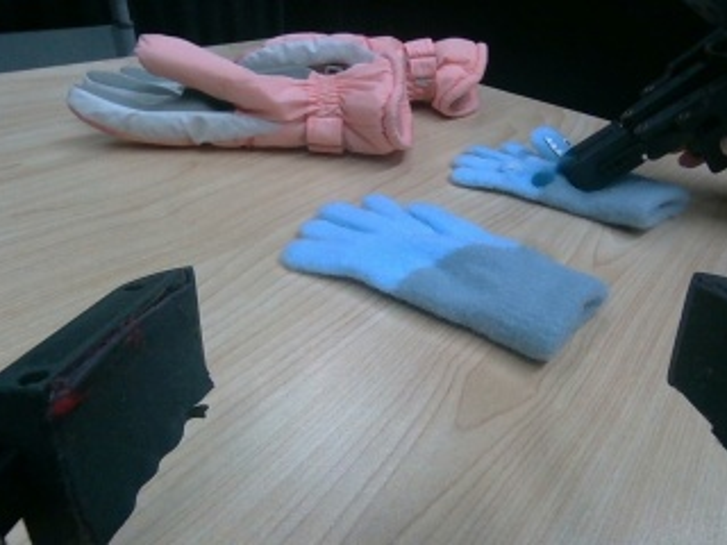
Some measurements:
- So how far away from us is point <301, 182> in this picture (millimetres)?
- The camera is 290 mm from point <301, 182>.
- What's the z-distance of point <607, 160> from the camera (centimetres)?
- Around 27.0 cm.
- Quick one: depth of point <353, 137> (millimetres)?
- That's 305 mm.
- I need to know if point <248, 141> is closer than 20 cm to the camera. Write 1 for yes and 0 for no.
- 0
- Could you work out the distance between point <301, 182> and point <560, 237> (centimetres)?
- They're about 14.8 cm apart.
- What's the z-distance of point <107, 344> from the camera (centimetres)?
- That's 6.7 cm.
